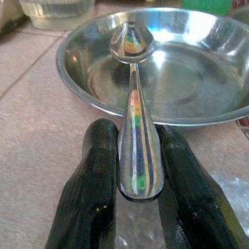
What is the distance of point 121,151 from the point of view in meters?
0.08

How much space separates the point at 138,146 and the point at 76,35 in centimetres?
12.8

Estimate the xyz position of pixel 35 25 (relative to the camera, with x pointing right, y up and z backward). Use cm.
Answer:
(-11.0, 12.1, -25.3)

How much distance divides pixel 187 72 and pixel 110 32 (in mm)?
80

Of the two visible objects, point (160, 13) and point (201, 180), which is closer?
point (201, 180)

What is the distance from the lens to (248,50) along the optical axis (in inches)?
6.87

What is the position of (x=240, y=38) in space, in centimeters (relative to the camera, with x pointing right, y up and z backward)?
(10.1, 7.5, -18.2)

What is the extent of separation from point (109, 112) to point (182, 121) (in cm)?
4.4

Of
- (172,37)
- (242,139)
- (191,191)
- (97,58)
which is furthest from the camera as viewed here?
(172,37)

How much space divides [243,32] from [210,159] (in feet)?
0.40

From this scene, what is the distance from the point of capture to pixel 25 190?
0.420 ft

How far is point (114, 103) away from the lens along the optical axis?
167 mm

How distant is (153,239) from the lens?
0.290ft

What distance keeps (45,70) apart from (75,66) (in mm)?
64

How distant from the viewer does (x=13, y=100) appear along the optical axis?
7.20 inches

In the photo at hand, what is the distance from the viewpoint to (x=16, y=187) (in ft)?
0.42

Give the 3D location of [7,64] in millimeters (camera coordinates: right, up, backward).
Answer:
(-125, 64, -219)

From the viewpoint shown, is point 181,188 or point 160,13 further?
point 160,13

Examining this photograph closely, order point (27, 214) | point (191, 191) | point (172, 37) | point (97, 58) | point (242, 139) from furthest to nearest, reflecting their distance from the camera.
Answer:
point (172, 37)
point (97, 58)
point (242, 139)
point (27, 214)
point (191, 191)

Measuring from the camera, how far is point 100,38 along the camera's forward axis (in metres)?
0.19

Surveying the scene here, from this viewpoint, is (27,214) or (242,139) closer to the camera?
(27,214)

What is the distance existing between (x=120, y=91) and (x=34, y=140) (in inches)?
3.09

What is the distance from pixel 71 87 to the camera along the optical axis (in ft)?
0.44
